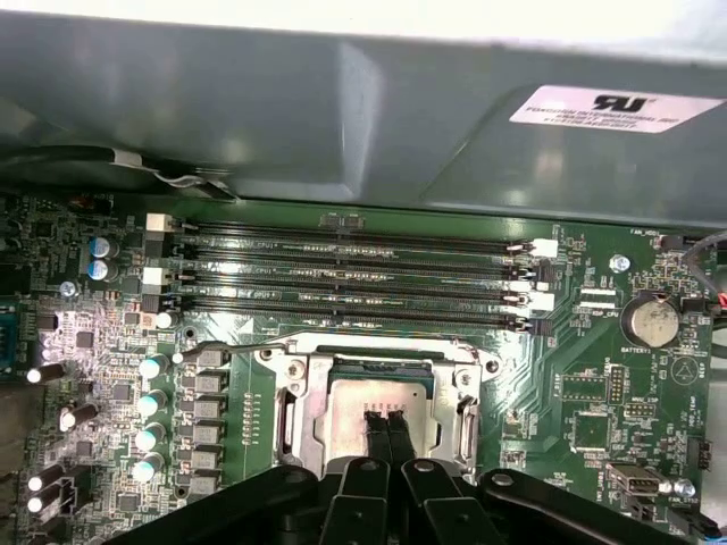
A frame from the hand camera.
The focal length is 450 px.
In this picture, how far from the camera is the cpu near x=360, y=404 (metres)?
Looks like 0.182 metres.
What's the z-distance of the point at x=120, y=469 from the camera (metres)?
Around 0.188 metres.
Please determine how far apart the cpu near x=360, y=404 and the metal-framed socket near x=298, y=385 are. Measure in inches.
Somewhere around 1.1 inches.
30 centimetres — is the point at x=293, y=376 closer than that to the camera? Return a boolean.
True
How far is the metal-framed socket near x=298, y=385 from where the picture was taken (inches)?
7.3 inches.
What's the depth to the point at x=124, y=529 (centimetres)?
The depth is 18.8 centimetres.
